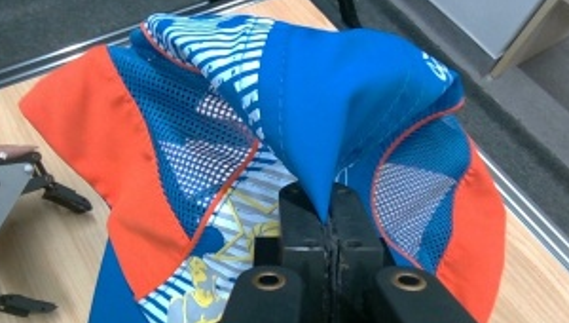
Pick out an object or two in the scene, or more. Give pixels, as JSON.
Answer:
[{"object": "cap", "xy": [353, 103]}]

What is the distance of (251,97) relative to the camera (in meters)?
0.103

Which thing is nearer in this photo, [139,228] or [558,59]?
[139,228]

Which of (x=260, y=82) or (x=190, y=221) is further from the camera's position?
(x=190, y=221)

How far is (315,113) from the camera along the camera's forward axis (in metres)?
0.101

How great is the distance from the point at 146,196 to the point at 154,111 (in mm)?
29

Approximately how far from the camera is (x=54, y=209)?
39.4 centimetres

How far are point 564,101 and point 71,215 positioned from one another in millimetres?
1619

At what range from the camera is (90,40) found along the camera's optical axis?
136.2 cm

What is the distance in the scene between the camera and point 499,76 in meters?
1.488

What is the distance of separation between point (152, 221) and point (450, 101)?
102 millimetres

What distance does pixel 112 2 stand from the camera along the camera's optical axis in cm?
147.9

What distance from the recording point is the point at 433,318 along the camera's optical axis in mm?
61

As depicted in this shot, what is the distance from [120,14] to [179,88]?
4.941 ft

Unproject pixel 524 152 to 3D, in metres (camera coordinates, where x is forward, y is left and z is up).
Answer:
(1.342, -0.777, 0.027)

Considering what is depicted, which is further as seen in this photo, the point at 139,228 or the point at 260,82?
the point at 139,228

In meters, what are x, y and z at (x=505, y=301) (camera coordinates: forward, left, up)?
(0.405, -0.222, -0.140)

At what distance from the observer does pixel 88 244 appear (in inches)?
15.00
